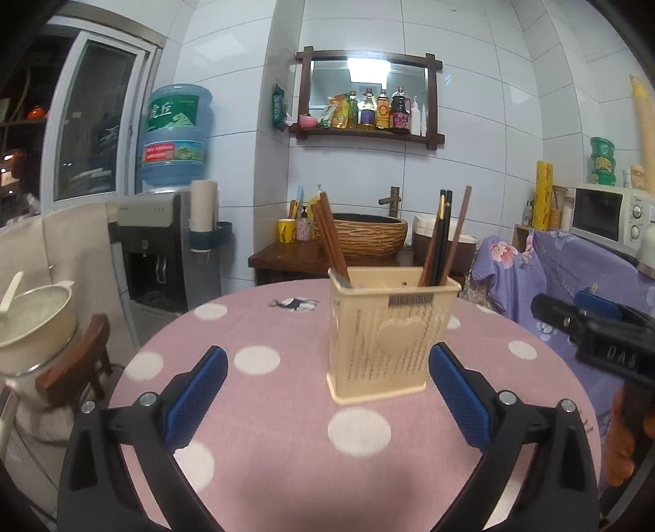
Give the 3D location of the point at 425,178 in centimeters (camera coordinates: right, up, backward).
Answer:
(49.6, 48.8, -113.8)

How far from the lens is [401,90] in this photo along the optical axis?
93.2 centimetres

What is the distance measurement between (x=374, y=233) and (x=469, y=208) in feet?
2.27

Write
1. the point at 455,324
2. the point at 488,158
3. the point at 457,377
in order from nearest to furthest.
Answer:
the point at 457,377, the point at 455,324, the point at 488,158

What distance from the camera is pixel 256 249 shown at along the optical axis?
98.1 cm

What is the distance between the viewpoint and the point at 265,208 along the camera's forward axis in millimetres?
1012

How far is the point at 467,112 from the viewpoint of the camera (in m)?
0.97

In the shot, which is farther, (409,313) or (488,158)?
(488,158)

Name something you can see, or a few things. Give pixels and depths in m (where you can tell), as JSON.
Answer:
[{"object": "pink dotted round table", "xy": [286, 429], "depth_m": 0.237}, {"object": "woven basin", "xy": [364, 237], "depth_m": 0.850}, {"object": "lidded pot", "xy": [32, 318]}, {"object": "water dispenser", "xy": [163, 246]}, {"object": "cream plastic utensil basket", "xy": [389, 336], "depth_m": 0.254}]

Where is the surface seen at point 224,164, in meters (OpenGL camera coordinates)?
(-0.405, 0.434, -0.861)

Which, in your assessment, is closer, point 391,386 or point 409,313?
point 409,313

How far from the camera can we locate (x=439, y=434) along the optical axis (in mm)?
227

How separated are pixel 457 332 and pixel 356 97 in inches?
46.11

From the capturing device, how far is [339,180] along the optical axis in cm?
120.6

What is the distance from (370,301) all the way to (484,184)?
1270mm

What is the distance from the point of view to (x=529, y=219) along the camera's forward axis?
101.9 cm

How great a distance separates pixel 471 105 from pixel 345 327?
4.631 ft

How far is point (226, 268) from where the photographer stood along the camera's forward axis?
100.0cm
